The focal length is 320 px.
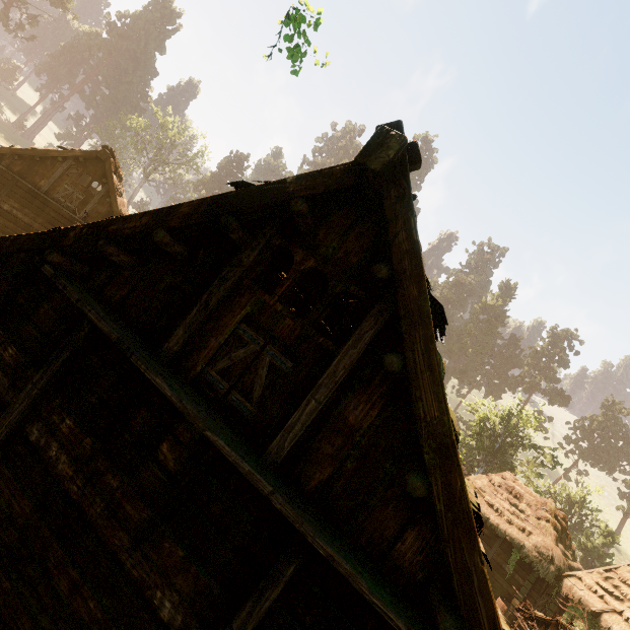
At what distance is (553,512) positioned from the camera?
19.1 metres

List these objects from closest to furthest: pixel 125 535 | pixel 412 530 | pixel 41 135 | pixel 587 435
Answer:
pixel 412 530 < pixel 125 535 < pixel 587 435 < pixel 41 135

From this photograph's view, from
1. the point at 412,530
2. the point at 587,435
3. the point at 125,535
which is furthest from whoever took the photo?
the point at 587,435

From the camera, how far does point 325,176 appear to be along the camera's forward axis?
14.0 ft

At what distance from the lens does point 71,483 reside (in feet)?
13.6

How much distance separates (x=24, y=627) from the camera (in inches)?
151

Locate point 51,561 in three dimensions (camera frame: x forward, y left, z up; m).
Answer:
(3.96, 3.17, -2.97)

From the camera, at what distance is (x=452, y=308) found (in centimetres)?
6827

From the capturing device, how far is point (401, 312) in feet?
11.8

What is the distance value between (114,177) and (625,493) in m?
76.3

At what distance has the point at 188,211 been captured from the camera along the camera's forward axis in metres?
4.54

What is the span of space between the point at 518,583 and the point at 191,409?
22.9m

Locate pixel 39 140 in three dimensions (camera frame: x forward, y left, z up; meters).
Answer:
(73.40, 61.68, 39.05)

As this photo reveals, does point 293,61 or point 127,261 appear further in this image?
point 293,61

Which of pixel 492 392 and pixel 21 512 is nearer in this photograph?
pixel 21 512

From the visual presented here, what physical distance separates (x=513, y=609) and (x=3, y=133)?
89.7m

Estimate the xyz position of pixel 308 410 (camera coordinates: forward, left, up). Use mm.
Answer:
(3962, 69, -1164)

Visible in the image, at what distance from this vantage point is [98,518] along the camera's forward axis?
3.96m

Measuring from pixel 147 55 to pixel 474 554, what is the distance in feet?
311

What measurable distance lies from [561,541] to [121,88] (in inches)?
3768

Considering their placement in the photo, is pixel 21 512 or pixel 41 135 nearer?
pixel 21 512

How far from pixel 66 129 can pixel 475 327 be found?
100 metres

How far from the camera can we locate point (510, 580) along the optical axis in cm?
1775
